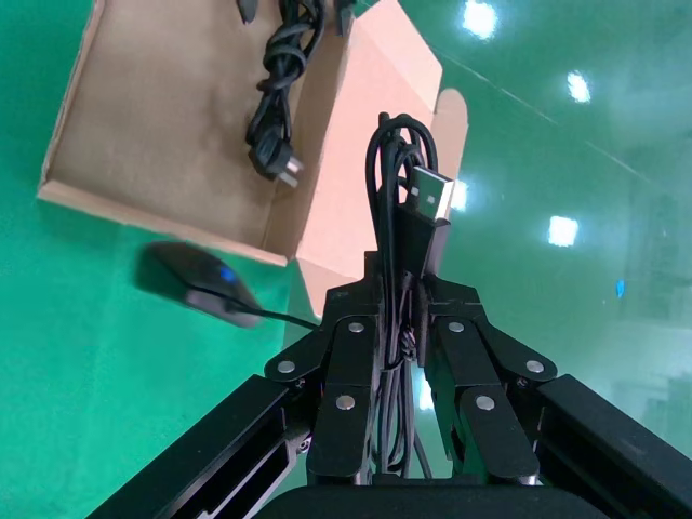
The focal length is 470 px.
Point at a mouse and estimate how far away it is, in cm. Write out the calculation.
Position in the image: (184, 275)
Opposite edges: (139, 256), (257, 301)
Apparent size = sqrt((257 - 139)^2 + (301 - 256)^2) = 126 px
Physical size ≈ 9.8 cm
Depth = focal length * physical size / apparent size = 470 * 9.8 / 126 = 36.6 cm
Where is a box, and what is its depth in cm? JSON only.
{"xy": [146, 167], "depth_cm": 34.8}
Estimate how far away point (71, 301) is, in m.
0.326
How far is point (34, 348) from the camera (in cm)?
31.3
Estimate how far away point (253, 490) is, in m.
0.089
